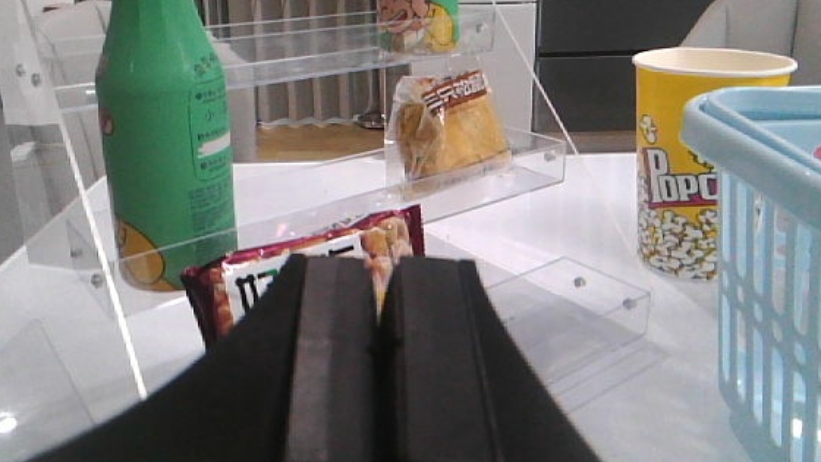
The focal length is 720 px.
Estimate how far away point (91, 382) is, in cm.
48.3
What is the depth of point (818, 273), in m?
0.299
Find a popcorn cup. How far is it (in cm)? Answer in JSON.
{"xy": [679, 222], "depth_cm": 58.9}
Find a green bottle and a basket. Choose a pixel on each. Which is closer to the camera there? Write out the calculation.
Green bottle: pixel (162, 78), depth ~ 35.5 cm
Basket: pixel (777, 144), depth ~ 31.9 cm
Depths: 31.9 < 35.5
Closer: basket
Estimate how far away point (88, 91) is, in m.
0.417
